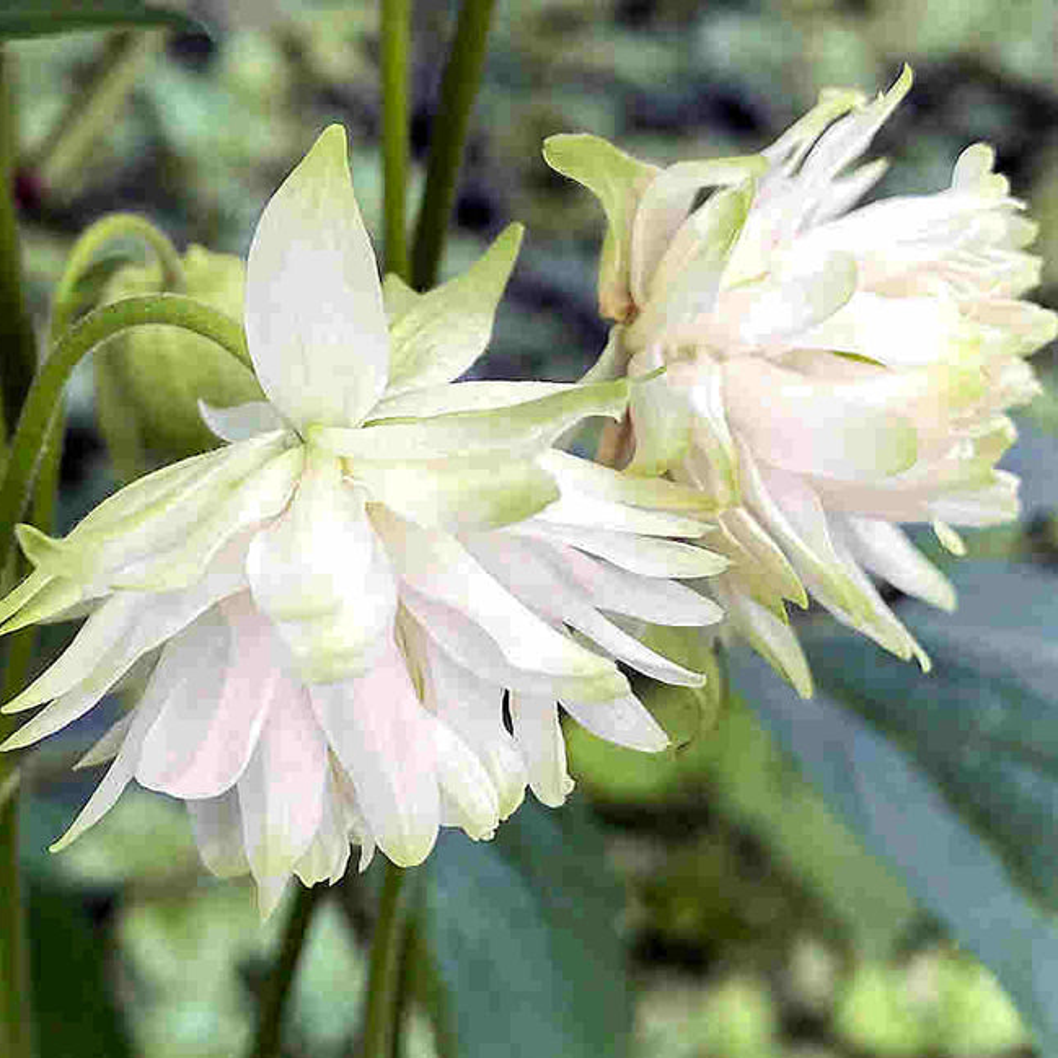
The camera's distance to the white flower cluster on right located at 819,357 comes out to 7 inches.
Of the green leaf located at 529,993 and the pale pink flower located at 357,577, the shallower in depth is the pale pink flower.
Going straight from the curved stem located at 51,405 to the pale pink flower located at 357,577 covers 1 inch.
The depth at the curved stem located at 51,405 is 6 inches.
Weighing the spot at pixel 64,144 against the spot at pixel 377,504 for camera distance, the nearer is the spot at pixel 377,504.
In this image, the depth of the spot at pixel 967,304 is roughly 7 inches.
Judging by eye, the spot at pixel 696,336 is 7 inches from the camera.
